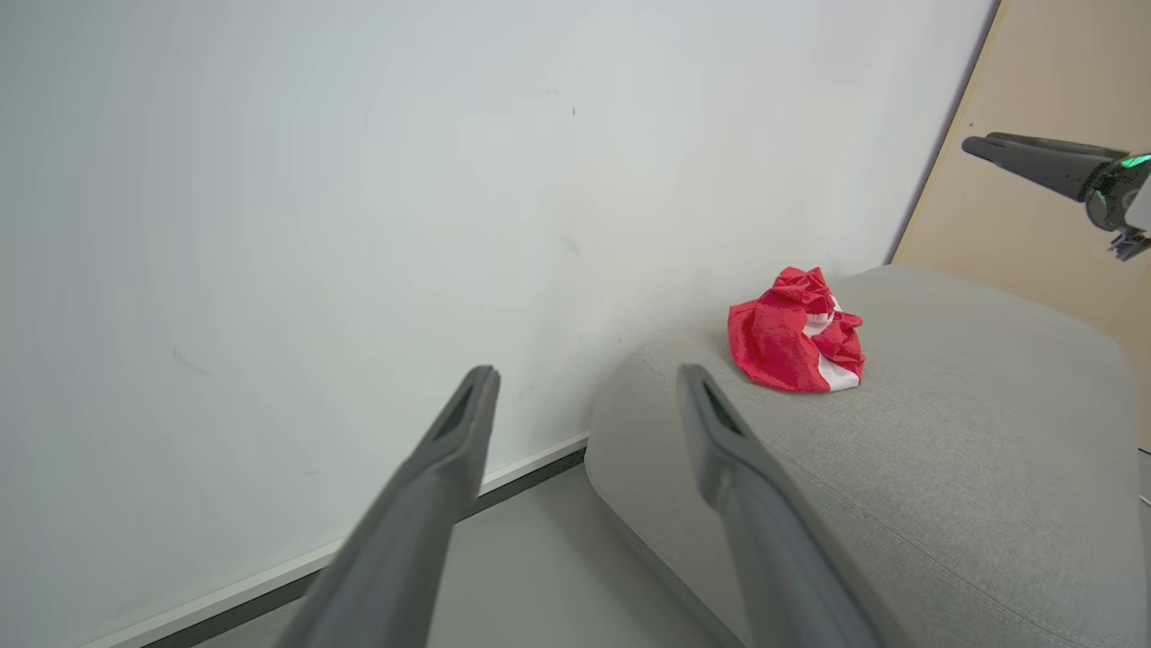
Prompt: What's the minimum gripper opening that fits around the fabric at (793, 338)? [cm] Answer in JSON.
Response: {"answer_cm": 14.8}

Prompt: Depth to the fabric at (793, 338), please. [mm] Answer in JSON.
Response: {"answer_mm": 493}

